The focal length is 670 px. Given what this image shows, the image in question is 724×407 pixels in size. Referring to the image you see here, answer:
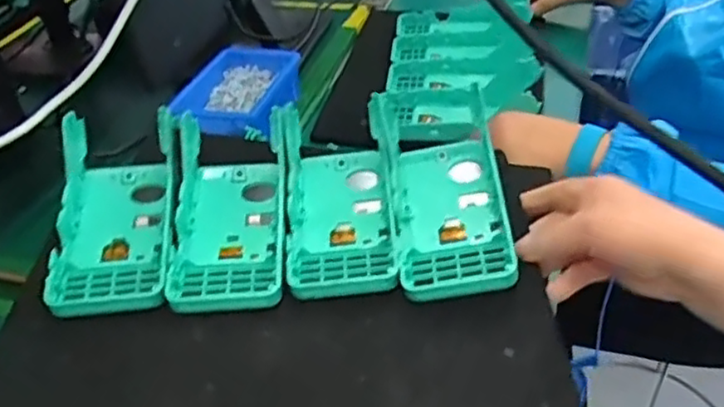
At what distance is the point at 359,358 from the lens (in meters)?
0.394

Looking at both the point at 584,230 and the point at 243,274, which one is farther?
the point at 243,274

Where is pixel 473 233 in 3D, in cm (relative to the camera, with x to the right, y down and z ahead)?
(7.6, 2.1, 45.3)

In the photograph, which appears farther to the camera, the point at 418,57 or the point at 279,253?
the point at 418,57

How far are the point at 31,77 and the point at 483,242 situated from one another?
0.671 metres

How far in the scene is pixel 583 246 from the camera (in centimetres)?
41.2

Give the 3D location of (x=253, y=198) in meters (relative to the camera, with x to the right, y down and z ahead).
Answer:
(-0.084, -0.004, 0.517)

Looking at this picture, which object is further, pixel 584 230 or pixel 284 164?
pixel 284 164

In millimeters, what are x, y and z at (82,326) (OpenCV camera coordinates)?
(-175, 77, 418)

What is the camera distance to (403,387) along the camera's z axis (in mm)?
382

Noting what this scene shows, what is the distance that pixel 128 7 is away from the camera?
2.064 feet

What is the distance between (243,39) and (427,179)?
0.412 m

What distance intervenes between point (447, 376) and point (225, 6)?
55.1cm

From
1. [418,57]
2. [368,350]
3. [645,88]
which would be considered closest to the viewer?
[368,350]

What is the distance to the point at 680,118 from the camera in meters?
0.698

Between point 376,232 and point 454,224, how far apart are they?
0.055m

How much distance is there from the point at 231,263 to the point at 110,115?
536 mm

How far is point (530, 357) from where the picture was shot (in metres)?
0.390

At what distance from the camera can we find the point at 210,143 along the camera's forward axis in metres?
0.579

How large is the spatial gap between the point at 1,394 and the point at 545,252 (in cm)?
33.5

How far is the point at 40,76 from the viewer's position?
2.783 ft

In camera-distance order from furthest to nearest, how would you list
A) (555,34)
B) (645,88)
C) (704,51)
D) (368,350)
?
(555,34), (645,88), (704,51), (368,350)

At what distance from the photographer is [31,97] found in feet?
2.830
